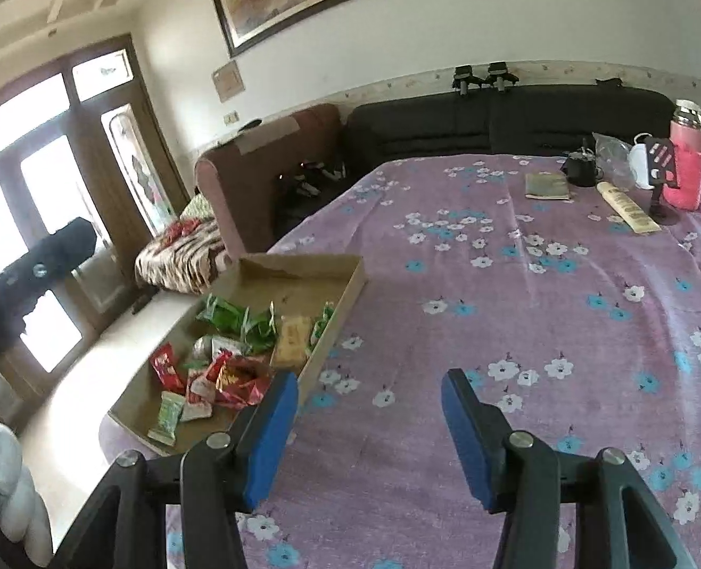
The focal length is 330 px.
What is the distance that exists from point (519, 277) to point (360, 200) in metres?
0.396

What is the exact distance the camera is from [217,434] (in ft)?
0.250

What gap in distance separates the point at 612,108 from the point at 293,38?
190.8 centimetres

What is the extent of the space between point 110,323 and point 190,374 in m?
2.982

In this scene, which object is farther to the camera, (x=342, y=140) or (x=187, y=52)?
(x=187, y=52)

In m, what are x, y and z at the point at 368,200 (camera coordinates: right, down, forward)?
(0.035, -0.169, 0.641)

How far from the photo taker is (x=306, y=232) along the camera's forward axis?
0.582 meters

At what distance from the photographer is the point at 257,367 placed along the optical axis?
0.297 m

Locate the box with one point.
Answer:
[345, 281]

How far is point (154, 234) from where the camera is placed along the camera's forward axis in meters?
2.905

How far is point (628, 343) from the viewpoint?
0.214m

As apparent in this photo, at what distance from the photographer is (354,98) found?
5.903 ft

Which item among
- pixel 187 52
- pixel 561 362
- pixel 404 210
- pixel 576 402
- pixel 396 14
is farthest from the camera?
pixel 187 52

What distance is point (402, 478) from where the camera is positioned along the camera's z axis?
0.201 metres

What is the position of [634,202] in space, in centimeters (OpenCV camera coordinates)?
(47.1, -14.2, 37.8)

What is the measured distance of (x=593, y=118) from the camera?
101.0 cm

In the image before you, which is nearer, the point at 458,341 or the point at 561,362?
the point at 561,362

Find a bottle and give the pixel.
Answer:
[687, 164]

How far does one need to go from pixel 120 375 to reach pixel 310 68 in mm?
2390
